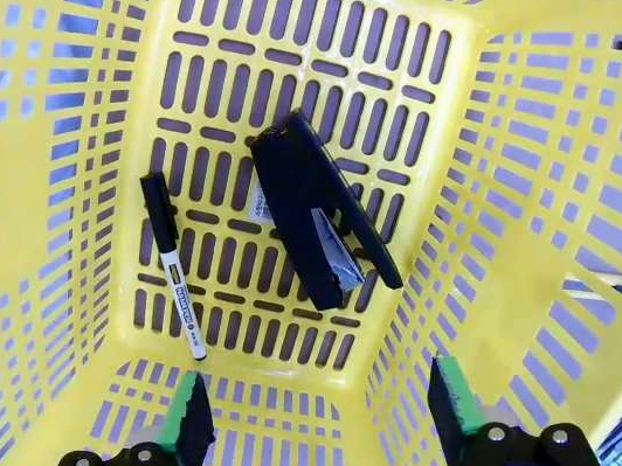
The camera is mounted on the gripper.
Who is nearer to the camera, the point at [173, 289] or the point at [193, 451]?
The point at [193, 451]
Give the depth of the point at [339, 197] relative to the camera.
Approximately 236mm
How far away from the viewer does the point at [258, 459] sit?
Approximately 239mm
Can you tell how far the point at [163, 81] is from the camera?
Approximately 235mm
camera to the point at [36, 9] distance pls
Approximately 122mm
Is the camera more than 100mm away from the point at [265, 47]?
Yes
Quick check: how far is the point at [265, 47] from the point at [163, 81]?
Approximately 65mm
